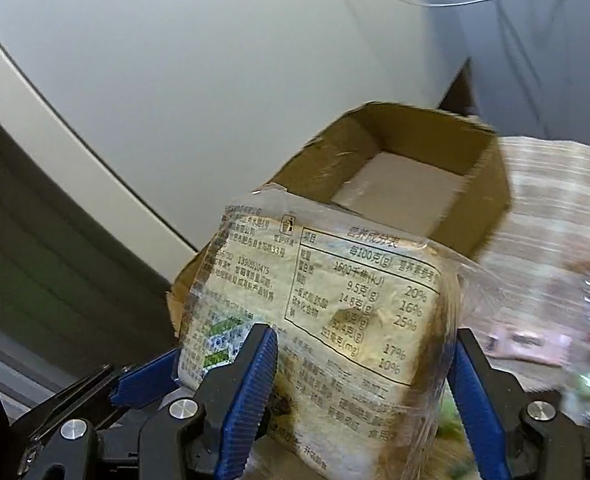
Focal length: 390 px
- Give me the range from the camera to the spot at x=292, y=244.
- 13.1 cm
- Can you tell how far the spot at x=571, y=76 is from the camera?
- 53.7 cm
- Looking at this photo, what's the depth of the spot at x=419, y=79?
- 56.9 cm
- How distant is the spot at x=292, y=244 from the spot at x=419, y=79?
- 54.9 cm
